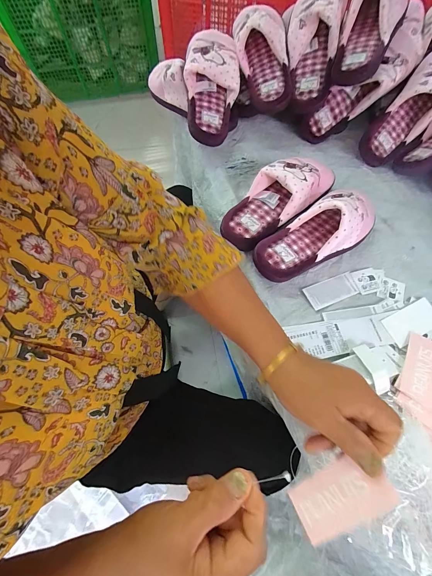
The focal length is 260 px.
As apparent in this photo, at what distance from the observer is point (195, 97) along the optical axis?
1.611 ft

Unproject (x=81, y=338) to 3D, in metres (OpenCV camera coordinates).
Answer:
(-0.117, 0.044, 0.229)

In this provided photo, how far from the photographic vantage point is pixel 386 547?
26.4 centimetres

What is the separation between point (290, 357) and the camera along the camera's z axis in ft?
0.846

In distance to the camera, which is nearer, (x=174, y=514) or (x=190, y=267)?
(x=174, y=514)

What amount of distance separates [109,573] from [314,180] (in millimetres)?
518

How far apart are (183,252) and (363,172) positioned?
0.459 metres

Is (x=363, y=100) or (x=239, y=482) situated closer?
(x=239, y=482)

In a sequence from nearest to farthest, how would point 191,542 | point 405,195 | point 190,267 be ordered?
point 191,542
point 190,267
point 405,195

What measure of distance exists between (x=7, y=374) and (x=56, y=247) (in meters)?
0.093

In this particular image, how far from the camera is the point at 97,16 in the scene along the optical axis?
1.086 metres

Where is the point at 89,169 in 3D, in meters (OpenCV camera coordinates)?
(-0.104, -0.097, 0.217)

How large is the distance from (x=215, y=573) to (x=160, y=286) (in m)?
0.273

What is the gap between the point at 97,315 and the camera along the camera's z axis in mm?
250

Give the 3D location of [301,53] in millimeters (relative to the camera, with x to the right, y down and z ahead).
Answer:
(164, -451, 507)

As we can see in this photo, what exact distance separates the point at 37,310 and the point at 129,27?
1.485m

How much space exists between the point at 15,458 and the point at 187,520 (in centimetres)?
12.9

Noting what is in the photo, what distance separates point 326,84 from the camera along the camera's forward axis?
0.506m

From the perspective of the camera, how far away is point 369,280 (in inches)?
16.71

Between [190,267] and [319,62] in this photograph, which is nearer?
[190,267]

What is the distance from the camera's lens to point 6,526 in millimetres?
166

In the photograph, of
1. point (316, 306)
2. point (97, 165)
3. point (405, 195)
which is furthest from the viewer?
point (405, 195)

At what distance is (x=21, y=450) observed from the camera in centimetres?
18.2
